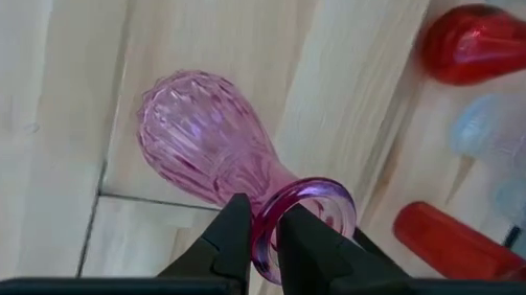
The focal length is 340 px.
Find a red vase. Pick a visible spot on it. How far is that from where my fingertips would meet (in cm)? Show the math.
Where the fingertips would meet: at (267, 211), depth ≈ 11.0 cm
Red vase: at (482, 45), depth ≈ 26.0 cm
Ahead = object depth − fingertip depth = 26.0 − 11.0 = 15.0 cm
Right of the fingertips ≈ 18.1 cm
Down from the fingertips ≈ -10.2 cm
Total distance = √(ahead² + right² + down²) = √(15.0² + 18.1² + (-10.2)²) = 25.6 cm
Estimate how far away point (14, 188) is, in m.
0.253
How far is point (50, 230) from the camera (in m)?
0.271
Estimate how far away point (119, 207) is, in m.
0.281
